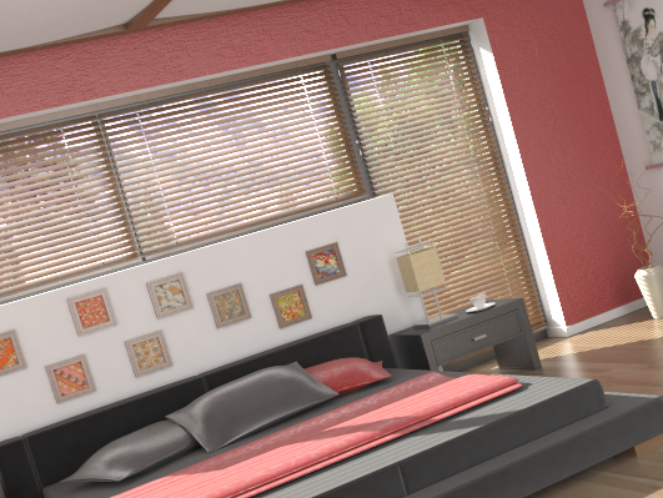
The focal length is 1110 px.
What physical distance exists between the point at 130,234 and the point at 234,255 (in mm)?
585

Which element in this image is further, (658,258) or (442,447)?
(658,258)

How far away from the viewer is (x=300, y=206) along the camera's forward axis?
6598 mm

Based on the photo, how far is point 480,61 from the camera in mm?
7125

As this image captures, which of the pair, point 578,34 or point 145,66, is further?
point 578,34

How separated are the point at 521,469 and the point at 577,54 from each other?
13.3 feet

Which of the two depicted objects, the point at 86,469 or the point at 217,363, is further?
the point at 217,363

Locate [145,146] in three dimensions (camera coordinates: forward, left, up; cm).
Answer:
(625, 102, 56)

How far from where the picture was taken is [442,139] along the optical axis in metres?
7.00

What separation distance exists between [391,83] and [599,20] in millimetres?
1491

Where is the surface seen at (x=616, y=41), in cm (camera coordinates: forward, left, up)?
(709, -184, 134)

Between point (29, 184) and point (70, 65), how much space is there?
67cm

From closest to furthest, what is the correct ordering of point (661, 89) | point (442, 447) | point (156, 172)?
point (442, 447) < point (156, 172) < point (661, 89)

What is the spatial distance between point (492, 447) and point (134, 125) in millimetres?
3159

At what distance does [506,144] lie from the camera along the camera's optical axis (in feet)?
23.3

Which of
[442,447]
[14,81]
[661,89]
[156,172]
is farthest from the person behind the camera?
[661,89]

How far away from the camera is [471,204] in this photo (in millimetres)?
7059

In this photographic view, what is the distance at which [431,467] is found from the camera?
3.92 metres

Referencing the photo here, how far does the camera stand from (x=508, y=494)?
3861 millimetres

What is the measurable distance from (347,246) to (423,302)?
21.4 inches

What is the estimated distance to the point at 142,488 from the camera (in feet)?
14.9

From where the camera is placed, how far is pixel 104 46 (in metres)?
6.02

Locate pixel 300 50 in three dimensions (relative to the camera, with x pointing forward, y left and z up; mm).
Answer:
(6460, 174, 1138)
